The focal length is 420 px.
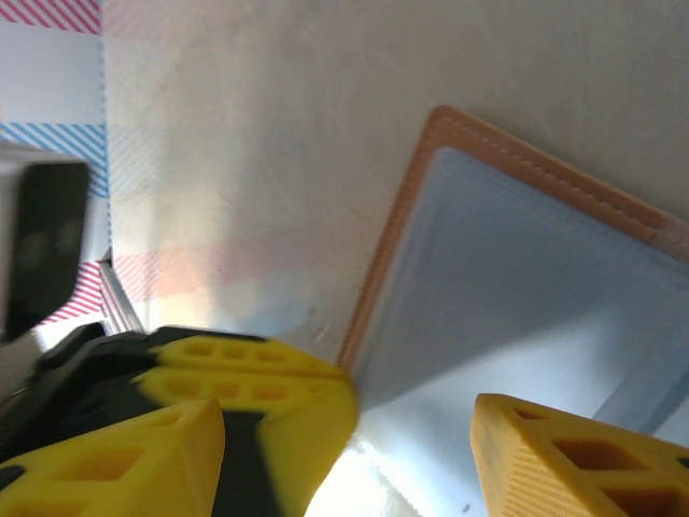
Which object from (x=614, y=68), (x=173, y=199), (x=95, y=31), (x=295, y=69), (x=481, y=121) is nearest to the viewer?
(x=614, y=68)

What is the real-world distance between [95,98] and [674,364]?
50.6cm

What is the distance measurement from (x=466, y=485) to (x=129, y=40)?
1.115 feet

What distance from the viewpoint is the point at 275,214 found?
193 mm

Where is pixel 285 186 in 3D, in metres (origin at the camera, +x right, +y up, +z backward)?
(-0.023, 0.031, -0.182)

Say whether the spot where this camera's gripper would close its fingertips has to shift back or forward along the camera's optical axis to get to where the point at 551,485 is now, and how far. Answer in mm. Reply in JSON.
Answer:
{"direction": "back", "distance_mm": 33}

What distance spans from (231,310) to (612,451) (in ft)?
0.685

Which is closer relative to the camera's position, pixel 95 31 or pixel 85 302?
pixel 95 31

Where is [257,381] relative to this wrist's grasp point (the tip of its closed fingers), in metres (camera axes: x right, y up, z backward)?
(-0.025, -0.001, -0.031)

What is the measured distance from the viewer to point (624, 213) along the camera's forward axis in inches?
3.46

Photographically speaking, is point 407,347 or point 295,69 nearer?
point 407,347

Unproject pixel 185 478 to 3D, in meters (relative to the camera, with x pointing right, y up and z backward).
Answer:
(-0.027, -0.039, -0.074)

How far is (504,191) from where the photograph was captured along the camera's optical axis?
0.107 metres

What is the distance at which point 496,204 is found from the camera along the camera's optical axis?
0.109 m

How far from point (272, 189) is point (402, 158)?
0.077 m

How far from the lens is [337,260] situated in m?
0.164

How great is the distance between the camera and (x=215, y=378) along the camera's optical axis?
0.400 feet

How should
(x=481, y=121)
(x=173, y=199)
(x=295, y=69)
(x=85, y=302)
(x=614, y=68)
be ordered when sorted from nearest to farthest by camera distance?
(x=614, y=68), (x=481, y=121), (x=295, y=69), (x=173, y=199), (x=85, y=302)

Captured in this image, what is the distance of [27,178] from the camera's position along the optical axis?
0.294 ft

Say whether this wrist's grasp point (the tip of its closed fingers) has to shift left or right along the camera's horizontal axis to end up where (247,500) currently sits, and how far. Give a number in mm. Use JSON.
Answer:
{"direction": "left", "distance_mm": 25}

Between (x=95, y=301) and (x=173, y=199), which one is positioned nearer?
(x=173, y=199)

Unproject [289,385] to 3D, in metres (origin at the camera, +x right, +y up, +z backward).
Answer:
(-0.015, -0.037, -0.124)

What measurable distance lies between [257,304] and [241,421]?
11.8 centimetres

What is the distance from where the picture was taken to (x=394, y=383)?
0.151 m

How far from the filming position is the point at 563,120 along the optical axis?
0.094 meters

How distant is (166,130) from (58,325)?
0.411m

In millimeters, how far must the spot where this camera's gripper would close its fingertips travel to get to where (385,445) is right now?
79
